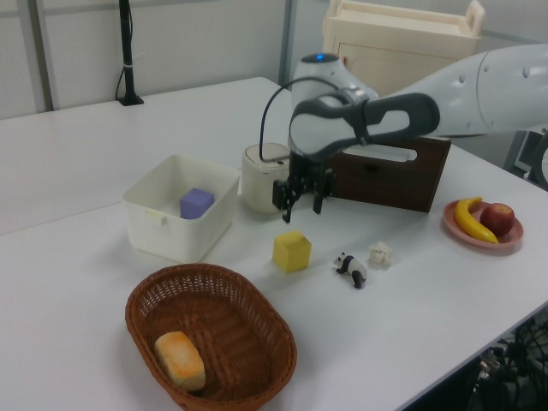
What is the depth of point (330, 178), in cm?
107.5
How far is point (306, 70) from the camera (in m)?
0.89
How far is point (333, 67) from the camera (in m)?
0.88
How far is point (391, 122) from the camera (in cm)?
72.6
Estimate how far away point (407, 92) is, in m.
0.72
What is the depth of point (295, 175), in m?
1.01
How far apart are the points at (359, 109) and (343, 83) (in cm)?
13.8
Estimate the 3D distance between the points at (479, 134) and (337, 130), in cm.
20.0
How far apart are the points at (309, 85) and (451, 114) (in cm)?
28.2
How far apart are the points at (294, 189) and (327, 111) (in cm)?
27.5
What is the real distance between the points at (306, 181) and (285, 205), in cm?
6.5
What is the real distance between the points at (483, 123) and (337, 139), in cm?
20.8
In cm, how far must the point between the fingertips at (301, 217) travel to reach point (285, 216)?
5.1
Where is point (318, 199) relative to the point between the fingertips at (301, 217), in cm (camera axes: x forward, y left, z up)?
-0.5, -3.4, 3.8
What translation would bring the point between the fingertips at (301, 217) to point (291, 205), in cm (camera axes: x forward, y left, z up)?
-5.4, 2.4, 2.5
